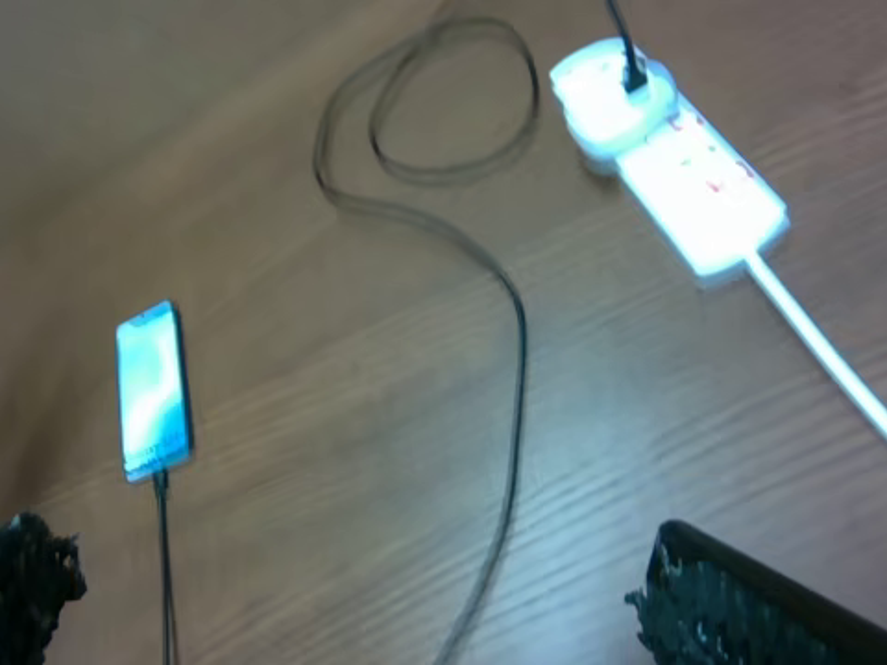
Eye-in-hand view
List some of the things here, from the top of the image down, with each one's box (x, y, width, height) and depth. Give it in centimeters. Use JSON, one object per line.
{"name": "black cable", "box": [606, 0, 41, 92], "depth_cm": 40.3}
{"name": "black cable", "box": [312, 17, 228, 648], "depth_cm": 59.6}
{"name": "white plug adapter", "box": [551, 39, 127, 136], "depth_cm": 41.0}
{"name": "smartphone", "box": [116, 301, 76, 183], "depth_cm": 54.3}

